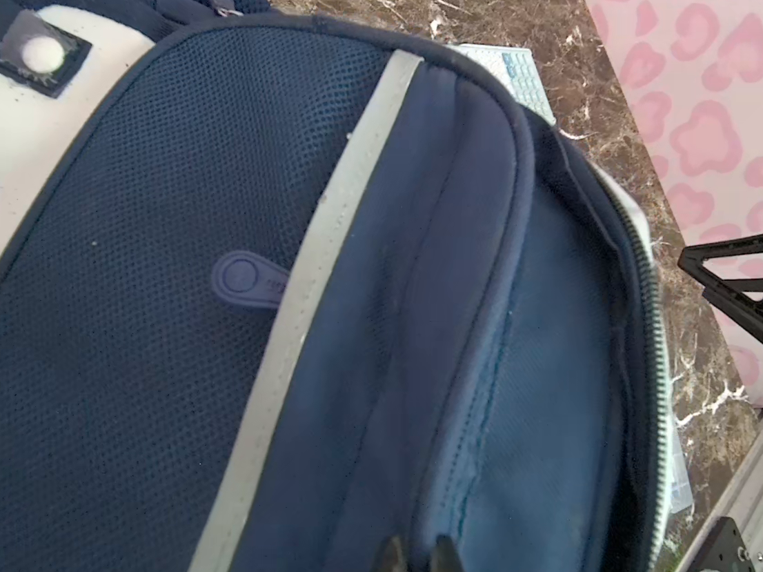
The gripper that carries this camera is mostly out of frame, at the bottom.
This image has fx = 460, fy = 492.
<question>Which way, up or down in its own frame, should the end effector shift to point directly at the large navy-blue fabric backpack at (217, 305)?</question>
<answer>Move up.</answer>
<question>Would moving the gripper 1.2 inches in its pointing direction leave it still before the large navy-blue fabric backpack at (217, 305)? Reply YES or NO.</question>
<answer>YES</answer>
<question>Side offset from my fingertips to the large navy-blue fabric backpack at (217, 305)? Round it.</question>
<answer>Estimate: 6 centimeters left.</answer>
